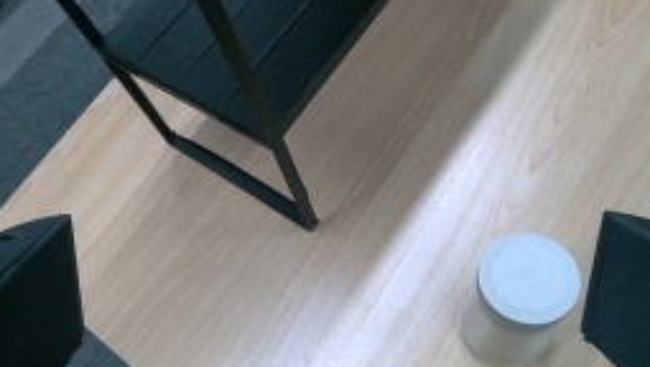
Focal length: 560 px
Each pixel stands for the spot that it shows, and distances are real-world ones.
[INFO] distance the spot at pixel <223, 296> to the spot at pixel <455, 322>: 23.4 cm
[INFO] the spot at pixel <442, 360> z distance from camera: 51.5 cm
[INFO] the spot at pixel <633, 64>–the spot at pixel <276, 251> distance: 43.1 cm
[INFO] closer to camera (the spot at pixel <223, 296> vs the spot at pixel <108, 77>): the spot at pixel <223, 296>
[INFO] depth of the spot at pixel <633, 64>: 62.8 cm
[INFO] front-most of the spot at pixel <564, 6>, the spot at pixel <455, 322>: the spot at pixel <455, 322>
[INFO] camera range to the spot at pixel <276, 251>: 59.2 cm
